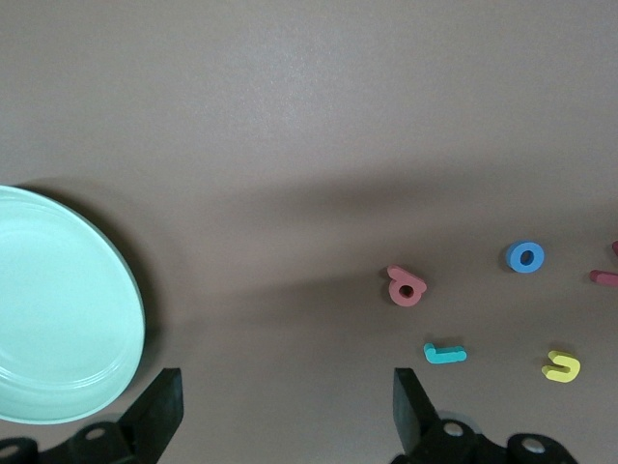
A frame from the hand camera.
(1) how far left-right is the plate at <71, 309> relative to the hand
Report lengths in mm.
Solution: 184mm left to line up with the plate at <71, 309>.
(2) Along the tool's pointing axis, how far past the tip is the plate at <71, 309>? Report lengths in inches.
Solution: Around 5.3in forward.
